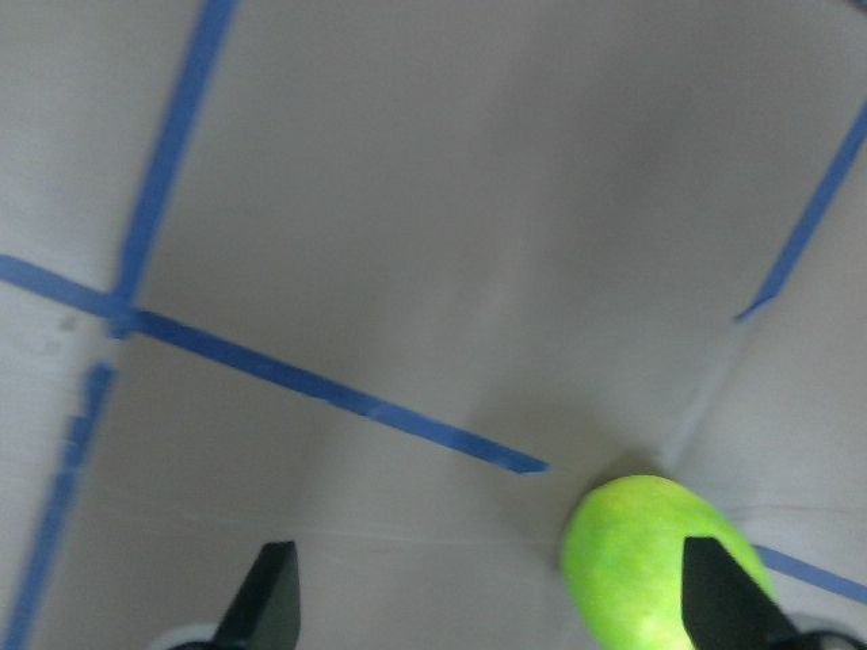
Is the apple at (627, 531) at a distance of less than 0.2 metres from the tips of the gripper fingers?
Yes.

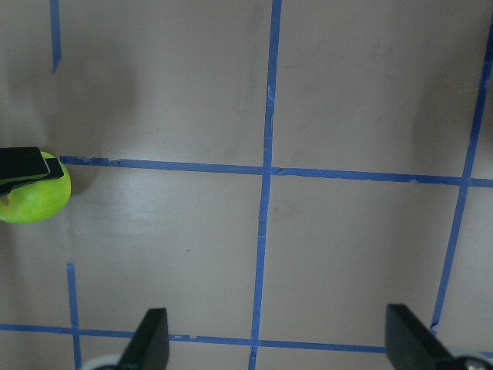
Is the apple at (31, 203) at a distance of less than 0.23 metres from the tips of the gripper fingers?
No.

